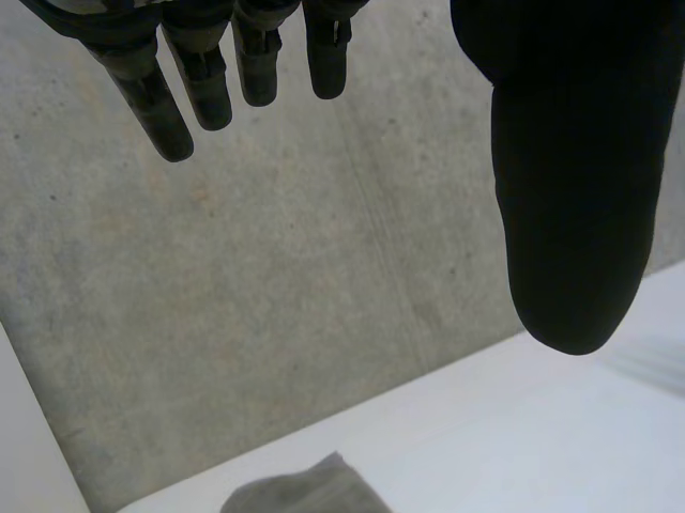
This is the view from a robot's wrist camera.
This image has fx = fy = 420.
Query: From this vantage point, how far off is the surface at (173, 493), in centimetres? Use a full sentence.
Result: The camera sees the surface at (173, 493) at a depth of 63.3cm.
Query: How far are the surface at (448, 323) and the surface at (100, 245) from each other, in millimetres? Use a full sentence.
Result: A straight line from the surface at (448, 323) to the surface at (100, 245) would be 573mm long.
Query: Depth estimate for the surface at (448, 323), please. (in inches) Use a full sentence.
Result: The z-distance from the camera to the surface at (448, 323) is 29.0in.
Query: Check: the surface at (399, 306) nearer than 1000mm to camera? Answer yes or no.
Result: Yes
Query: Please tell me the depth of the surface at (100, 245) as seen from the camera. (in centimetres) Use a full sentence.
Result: The camera sees the surface at (100, 245) at a depth of 61.5cm.
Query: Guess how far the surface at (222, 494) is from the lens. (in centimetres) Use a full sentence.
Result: The range from the camera to the surface at (222, 494) is 58.7cm.
